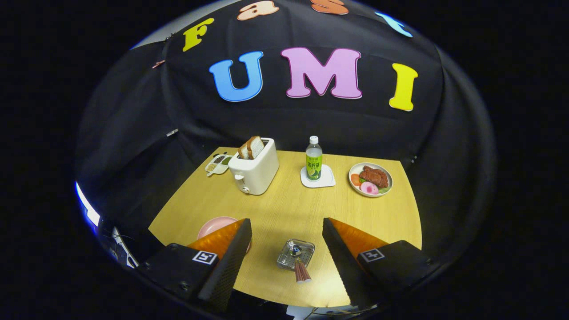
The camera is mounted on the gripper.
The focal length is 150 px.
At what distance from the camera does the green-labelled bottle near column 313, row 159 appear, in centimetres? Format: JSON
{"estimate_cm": 49.4}
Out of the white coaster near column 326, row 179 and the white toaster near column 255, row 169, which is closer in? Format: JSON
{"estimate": "white toaster"}
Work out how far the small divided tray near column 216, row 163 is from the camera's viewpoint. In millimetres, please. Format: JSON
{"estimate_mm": 757}
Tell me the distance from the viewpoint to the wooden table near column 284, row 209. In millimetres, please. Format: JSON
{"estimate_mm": 489}
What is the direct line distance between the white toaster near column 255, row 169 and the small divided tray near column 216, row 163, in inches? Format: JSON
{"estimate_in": 16.0}
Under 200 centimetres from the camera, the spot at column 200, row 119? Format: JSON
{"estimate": true}
